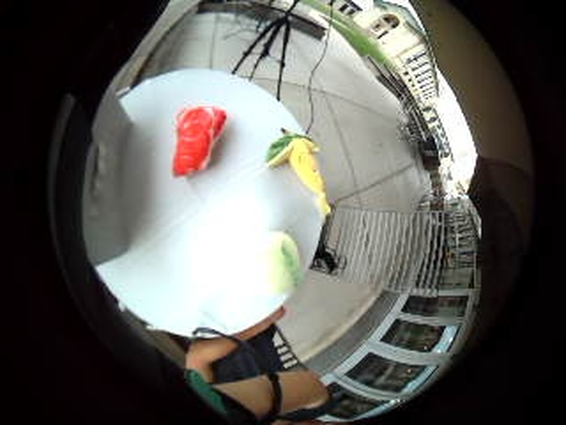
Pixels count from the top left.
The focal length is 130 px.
- Distance of point [259, 96] from the lens in centimetres?
= 30.7
- whats closer to the camera point [225, 227] or point [280, 163]
= point [225, 227]
- Ranking point [204, 202] and point [257, 135] by distance from the camera, which comes out farther?
= point [257, 135]
- How far from point [204, 202] is point [257, 135] in centimetres?
= 20.8
- Could you estimate how far point [248, 208] is from the camera in centimetres?
= 30.4
- Based on this photo, what's the distance between point [280, 163] and point [259, 96] in centimetres?
= 21.3
- What depth would a depth sensor at the camera report for point [241, 156] in centimetres?
= 29.9
